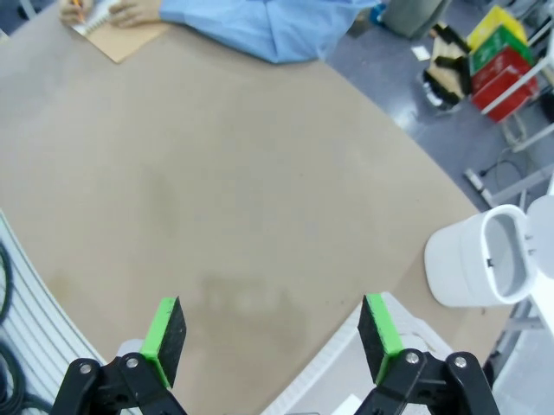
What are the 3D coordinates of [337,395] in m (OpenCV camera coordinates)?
(0.085, 0.255, 0.389)

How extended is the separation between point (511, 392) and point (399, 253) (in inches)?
60.73

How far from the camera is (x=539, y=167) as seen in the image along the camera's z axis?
1802mm

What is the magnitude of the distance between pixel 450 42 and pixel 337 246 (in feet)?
7.694

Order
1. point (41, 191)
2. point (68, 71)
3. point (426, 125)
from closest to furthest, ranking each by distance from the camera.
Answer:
point (41, 191)
point (68, 71)
point (426, 125)

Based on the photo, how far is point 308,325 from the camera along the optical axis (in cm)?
41.1

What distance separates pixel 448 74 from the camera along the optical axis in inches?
69.08

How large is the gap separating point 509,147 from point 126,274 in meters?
2.382

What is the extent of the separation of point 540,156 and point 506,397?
182.2 cm

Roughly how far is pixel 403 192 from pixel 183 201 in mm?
343

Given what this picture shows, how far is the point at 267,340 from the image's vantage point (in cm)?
39.8

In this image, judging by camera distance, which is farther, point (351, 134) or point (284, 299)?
point (351, 134)

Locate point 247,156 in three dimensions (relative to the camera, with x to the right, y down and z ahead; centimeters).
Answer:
(-4.4, -8.6, 45.7)

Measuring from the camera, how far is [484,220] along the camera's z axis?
340 millimetres

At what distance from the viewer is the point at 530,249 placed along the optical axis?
0.352 metres

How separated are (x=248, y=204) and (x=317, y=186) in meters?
0.107

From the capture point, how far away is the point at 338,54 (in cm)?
167.6

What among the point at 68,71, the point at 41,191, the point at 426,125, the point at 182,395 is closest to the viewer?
the point at 182,395

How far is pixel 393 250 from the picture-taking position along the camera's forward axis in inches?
18.04

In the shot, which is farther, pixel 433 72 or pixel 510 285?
pixel 433 72

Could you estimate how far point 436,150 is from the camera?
5.332 feet

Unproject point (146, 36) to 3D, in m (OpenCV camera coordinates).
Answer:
(-0.243, -0.334, 0.487)

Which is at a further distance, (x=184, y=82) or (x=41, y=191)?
(x=184, y=82)
